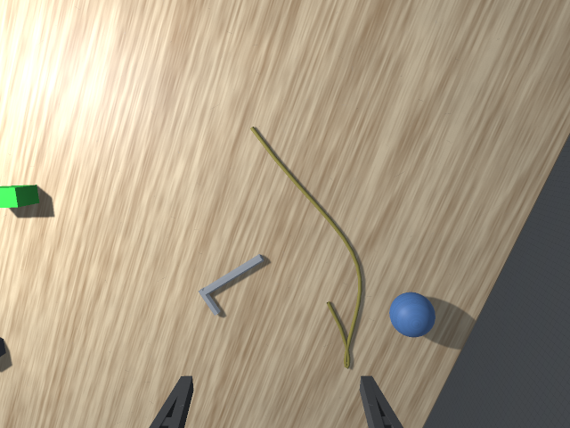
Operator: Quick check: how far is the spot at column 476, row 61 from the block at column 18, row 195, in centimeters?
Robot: 46.9 cm
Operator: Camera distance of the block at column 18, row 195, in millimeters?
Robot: 410 mm
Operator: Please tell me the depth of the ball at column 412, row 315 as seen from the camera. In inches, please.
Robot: 14.5 in
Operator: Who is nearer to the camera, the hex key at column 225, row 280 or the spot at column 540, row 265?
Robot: the hex key at column 225, row 280
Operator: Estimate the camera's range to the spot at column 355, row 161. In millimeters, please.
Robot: 390 mm
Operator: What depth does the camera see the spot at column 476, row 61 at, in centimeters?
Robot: 36.2 cm
